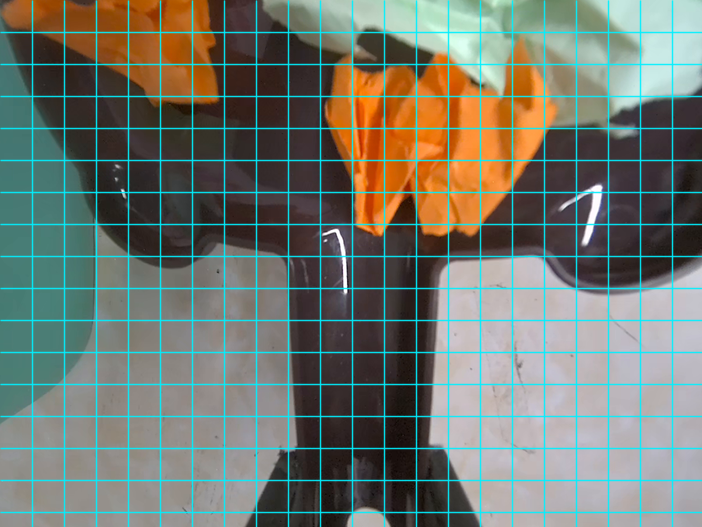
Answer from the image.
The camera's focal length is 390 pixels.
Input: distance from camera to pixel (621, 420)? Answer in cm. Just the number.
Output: 15.1
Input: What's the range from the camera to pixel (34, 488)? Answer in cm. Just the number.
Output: 25.3
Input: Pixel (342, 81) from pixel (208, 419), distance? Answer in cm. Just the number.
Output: 18.4
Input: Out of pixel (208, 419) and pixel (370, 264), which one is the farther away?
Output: pixel (208, 419)
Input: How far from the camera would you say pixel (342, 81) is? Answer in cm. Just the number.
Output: 7.0
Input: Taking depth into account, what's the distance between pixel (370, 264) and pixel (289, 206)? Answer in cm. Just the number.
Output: 2.1
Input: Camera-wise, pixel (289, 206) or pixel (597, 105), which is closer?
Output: pixel (597, 105)
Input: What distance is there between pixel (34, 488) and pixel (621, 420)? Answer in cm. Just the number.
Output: 33.0
